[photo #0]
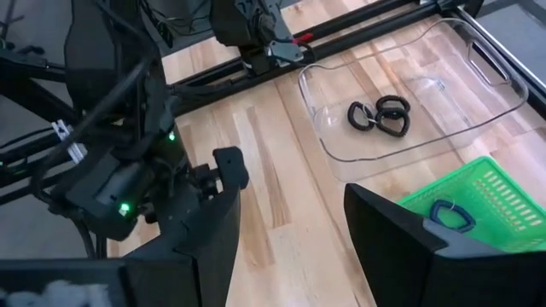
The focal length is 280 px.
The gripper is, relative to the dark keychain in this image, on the left.
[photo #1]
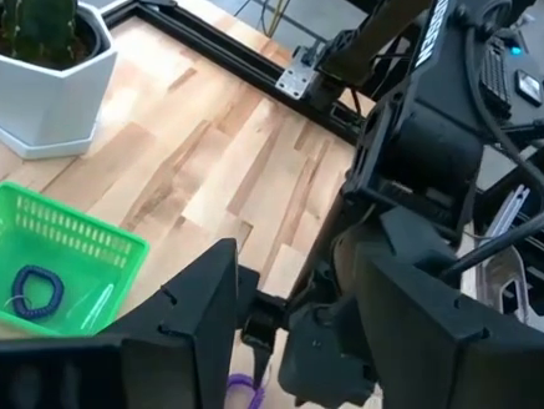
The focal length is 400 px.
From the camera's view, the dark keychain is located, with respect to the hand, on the left.
